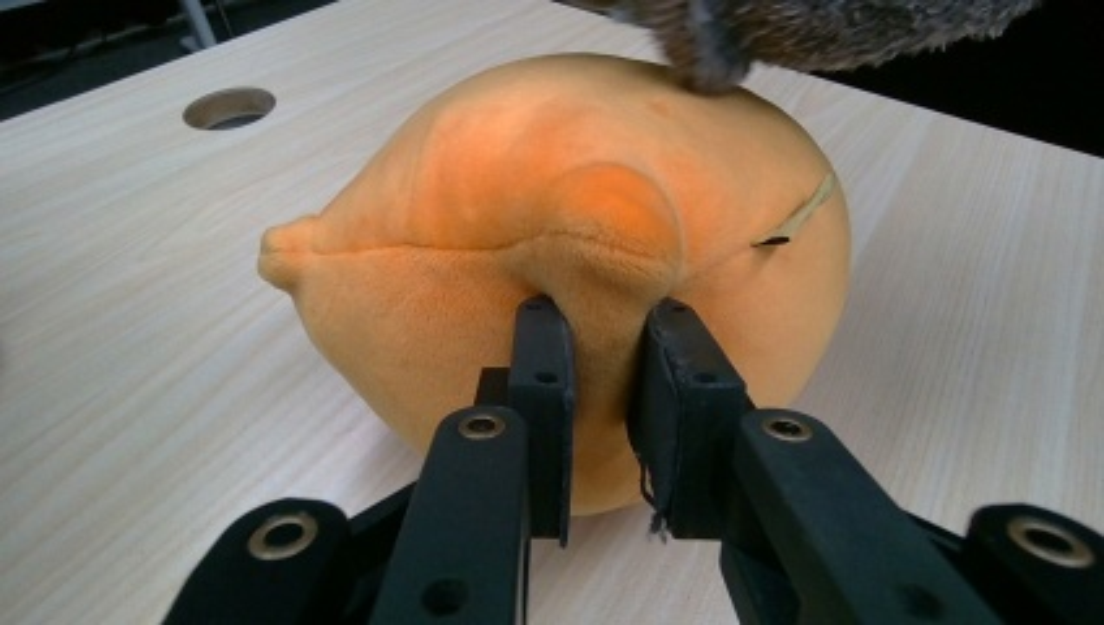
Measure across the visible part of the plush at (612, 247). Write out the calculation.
True size ≈ 10.8 cm
Edge pixels: (391, 426), (780, 112)
Size in the image = sqrt((780 - 391)^2 + (426 - 112)^2) = 500 px
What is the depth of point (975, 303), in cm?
22.6
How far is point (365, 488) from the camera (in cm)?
17.0
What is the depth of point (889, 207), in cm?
26.8
